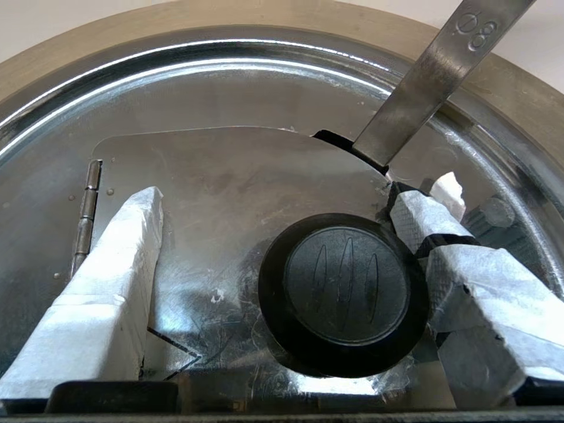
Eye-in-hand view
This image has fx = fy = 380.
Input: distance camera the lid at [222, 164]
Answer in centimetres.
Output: Approx. 12.7 centimetres
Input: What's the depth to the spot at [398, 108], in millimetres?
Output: Approx. 139 millimetres
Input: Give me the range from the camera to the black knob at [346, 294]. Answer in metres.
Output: Approx. 0.092 metres
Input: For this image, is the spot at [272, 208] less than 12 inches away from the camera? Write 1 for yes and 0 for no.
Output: 1
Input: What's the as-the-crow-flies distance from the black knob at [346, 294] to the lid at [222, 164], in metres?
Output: Approx. 0.062 metres
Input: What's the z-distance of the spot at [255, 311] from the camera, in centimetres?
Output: Approx. 10.6 centimetres
